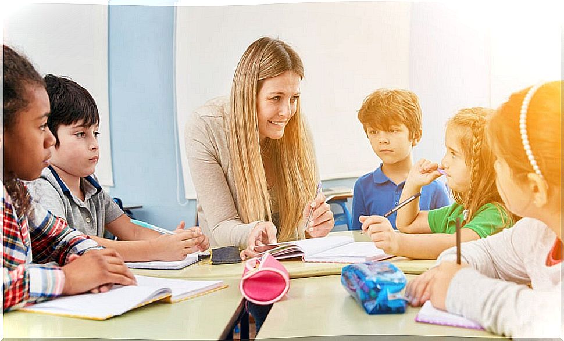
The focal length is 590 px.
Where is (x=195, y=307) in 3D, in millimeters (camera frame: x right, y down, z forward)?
(-166, 262, 1123)

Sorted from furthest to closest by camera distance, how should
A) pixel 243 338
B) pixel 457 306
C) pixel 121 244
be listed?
pixel 121 244 > pixel 243 338 > pixel 457 306

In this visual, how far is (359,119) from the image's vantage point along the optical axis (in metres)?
1.50

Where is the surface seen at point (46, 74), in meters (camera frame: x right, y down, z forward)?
(-0.60, -0.25, 1.50)

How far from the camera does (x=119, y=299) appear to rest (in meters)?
1.11

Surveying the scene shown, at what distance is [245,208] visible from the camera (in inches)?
61.0

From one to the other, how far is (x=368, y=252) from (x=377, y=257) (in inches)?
1.5

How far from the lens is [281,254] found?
1.45m

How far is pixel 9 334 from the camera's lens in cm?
108

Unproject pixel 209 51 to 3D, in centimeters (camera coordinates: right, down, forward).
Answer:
(-19, -31, 153)

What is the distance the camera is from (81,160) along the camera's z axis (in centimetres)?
150

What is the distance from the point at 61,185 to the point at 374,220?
0.78 m

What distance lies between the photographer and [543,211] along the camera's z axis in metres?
1.03

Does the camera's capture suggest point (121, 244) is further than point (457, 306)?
Yes

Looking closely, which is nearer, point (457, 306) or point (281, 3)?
point (457, 306)

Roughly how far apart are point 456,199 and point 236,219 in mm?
560

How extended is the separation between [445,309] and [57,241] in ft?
2.72

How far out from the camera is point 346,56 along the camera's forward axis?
149cm

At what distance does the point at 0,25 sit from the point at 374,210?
106cm

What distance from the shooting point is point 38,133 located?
4.04 ft

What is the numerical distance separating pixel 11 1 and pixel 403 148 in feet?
3.46

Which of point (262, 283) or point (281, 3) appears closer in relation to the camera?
point (262, 283)

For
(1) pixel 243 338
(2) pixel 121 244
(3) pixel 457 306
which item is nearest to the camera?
(3) pixel 457 306
